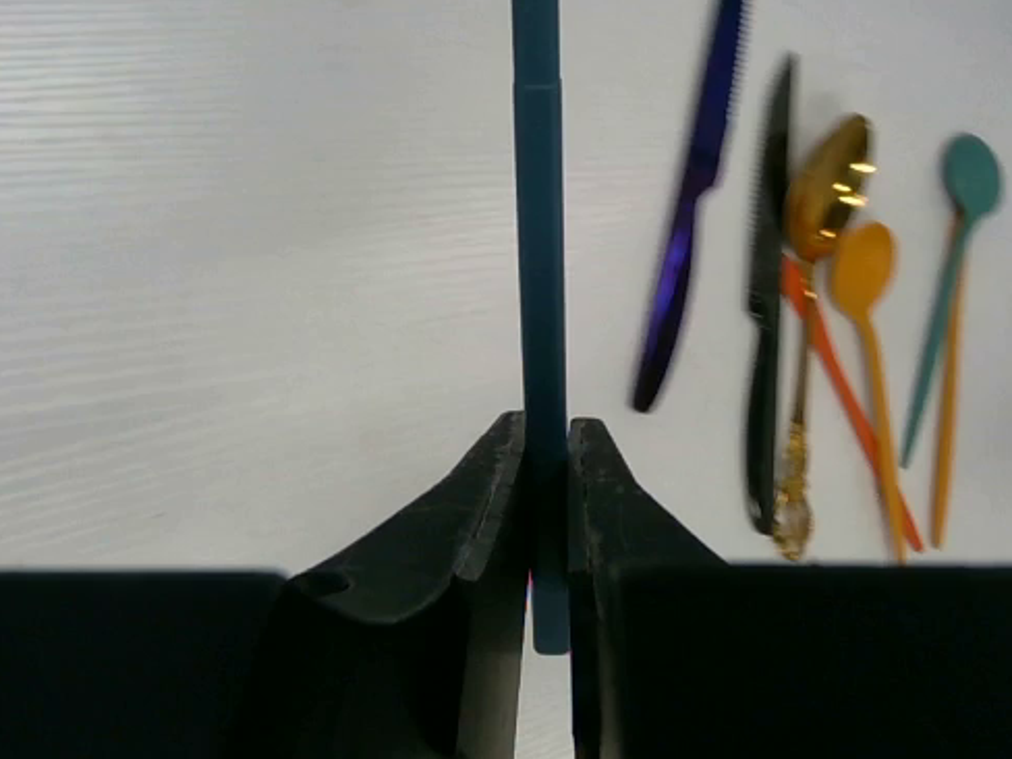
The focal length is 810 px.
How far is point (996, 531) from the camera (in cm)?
44.7
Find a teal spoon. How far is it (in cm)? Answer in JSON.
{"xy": [971, 173], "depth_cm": 40.8}
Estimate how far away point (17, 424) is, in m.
0.239
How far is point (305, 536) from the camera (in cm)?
27.9
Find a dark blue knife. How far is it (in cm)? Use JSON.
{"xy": [726, 36], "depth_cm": 34.5}
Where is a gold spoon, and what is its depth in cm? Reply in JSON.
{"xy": [828, 198], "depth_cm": 34.8}
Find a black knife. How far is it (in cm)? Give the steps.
Location: (772, 166)
Opposite edges: (754, 525), (776, 79)
Size in pixels = √((776 − 754)² + (525 − 79)²) = 447 px
True size ≈ 19.9 cm
Depth = focal length × true size / size in pixels = 810 × 19.9 / 447 = 36.1 cm
